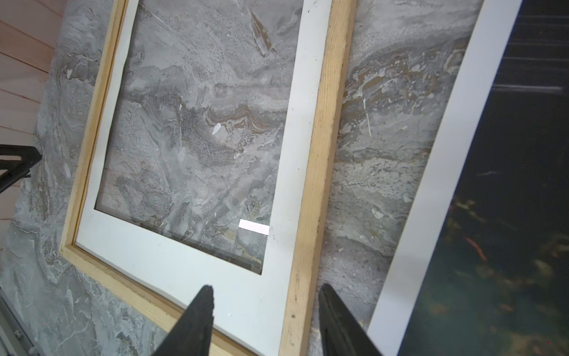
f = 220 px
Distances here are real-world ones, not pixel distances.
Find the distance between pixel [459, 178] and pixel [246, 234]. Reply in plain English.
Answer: It's about 0.149 meters.
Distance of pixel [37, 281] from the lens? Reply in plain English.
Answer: Somewhere near 0.314 meters.
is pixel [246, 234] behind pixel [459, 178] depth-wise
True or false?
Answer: True.
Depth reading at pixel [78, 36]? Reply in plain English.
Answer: That's 0.361 meters.
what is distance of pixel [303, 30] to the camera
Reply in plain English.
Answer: Around 0.186 meters.
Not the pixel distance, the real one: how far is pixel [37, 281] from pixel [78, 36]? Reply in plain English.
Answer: 0.408 meters or so.
